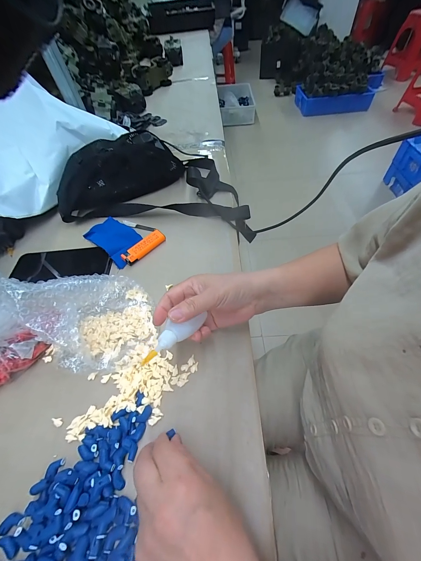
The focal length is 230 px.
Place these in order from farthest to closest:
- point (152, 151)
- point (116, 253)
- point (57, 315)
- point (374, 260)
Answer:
point (152, 151)
point (116, 253)
point (57, 315)
point (374, 260)

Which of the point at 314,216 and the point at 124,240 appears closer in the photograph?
the point at 124,240

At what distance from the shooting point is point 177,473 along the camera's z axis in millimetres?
179

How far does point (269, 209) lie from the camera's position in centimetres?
193.6

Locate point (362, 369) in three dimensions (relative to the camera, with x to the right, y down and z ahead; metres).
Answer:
(0.129, 0.076, 0.199)

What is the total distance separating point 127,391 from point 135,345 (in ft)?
0.186

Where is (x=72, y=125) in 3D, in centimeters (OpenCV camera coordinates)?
(-29.2, -32.9, 49.6)

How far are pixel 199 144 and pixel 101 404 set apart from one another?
652 millimetres

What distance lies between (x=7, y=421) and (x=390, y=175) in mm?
2183

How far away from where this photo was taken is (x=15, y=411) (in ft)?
0.927

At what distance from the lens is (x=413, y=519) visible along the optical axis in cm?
15.1

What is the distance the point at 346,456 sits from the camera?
0.214 metres

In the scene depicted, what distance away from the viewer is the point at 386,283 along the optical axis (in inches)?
8.29

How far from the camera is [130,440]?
24.4 cm

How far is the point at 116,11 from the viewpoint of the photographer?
1030mm

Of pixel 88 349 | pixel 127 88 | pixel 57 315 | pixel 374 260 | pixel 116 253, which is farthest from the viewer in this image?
pixel 127 88

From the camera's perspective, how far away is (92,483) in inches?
8.71

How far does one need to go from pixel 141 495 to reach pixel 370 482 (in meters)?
0.178

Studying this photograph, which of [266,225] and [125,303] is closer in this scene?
[125,303]

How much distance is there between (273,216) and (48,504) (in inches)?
79.12

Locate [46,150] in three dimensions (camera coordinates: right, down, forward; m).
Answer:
(-0.336, -0.267, 0.479)

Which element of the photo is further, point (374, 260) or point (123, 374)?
point (123, 374)

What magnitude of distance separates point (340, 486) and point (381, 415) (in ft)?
0.378
